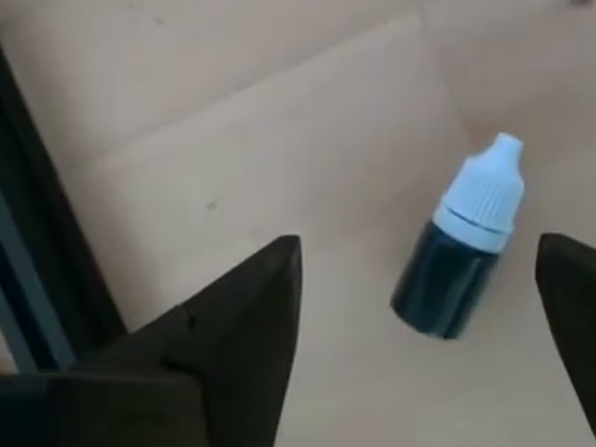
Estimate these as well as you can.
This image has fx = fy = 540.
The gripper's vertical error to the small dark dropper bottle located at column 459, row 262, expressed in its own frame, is 1.6 cm down.
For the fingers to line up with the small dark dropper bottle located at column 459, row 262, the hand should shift 1.3 cm to the right.
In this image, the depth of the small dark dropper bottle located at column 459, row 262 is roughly 13.7 cm.
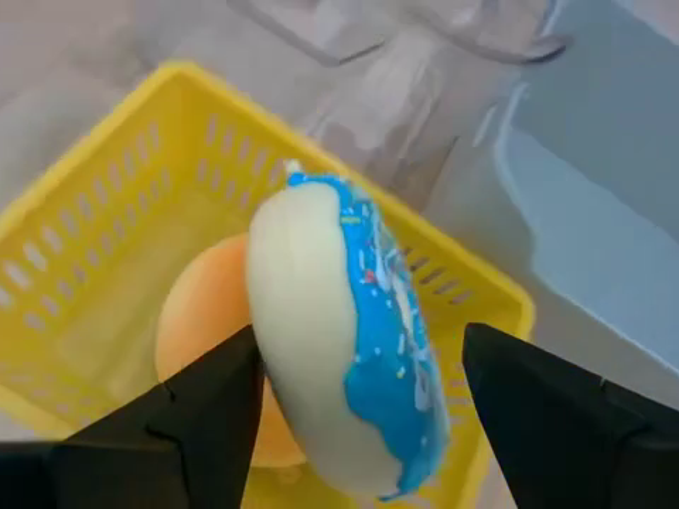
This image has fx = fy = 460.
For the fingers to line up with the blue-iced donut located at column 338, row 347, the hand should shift 0.7 cm to the left.
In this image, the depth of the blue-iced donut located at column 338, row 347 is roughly 8.2 cm.
